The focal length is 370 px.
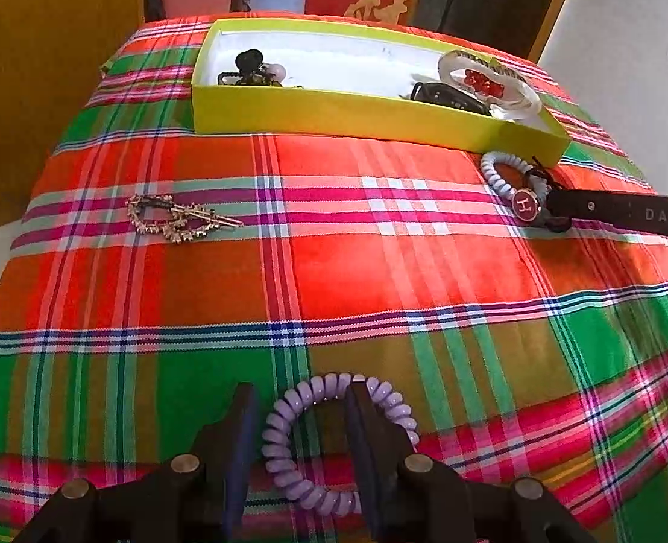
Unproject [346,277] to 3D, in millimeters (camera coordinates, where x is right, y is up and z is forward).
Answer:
(5, -3, 163)

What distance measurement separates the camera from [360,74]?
0.939ft

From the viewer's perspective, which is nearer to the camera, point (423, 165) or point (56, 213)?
point (56, 213)

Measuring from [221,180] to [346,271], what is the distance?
0.271 feet

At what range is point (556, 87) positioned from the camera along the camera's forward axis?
0.427m

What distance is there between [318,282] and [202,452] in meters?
0.092

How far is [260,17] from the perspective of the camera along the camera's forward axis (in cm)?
35.9

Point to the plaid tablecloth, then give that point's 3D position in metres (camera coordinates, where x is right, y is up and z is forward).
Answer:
[370, 285], at (0.016, -0.006, 0.163)

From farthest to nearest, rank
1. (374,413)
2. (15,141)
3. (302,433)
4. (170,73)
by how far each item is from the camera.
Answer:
(15,141) > (170,73) > (302,433) > (374,413)

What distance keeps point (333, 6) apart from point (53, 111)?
879 millimetres

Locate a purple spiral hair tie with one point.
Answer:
(286,454)

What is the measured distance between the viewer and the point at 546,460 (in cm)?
12.6

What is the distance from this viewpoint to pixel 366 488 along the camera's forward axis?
7.9 centimetres

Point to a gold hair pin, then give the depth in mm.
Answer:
(177,221), 163 mm

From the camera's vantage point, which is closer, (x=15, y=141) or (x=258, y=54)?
(x=258, y=54)

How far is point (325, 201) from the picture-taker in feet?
0.616

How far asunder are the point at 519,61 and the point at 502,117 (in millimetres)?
299

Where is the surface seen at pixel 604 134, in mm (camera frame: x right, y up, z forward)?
(365, 188, 373)

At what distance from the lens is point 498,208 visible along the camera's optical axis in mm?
214

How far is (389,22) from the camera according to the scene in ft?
3.598
